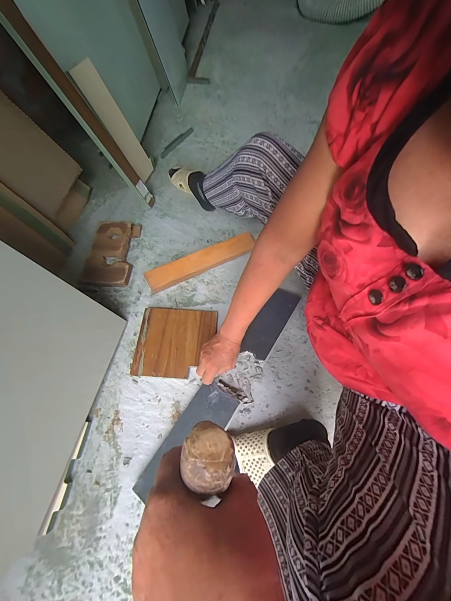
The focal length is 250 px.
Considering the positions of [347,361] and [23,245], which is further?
[23,245]

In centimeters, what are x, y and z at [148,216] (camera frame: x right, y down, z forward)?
(-24.9, -27.2, 79.8)

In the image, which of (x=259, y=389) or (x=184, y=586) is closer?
(x=184, y=586)

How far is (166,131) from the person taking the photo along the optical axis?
1017 millimetres

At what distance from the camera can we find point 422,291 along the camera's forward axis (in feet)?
0.548

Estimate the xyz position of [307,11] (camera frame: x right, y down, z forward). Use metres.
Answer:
(0.519, -1.834, 1.571)

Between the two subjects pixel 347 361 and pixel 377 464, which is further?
pixel 347 361

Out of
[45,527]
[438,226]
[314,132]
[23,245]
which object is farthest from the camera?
[314,132]

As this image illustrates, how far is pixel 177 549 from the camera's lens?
0.399 feet

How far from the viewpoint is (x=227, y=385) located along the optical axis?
0.565 metres

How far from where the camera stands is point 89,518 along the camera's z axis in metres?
0.461

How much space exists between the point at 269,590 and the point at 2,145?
974 mm

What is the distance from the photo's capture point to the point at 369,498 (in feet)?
0.642

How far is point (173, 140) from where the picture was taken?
0.976 meters

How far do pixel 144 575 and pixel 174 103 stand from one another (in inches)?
54.61

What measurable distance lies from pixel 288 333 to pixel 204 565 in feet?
1.770

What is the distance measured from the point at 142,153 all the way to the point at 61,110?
11.82 inches

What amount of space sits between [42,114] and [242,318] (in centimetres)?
101.3

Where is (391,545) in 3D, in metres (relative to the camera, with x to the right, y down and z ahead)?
(0.111, 0.164, 0.166)

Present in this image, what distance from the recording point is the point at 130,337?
0.618 metres

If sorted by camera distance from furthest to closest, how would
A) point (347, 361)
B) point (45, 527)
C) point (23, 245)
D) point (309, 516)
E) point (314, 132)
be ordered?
point (314, 132) > point (23, 245) > point (45, 527) > point (347, 361) > point (309, 516)

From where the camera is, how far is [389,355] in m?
0.190

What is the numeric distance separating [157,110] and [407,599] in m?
1.415
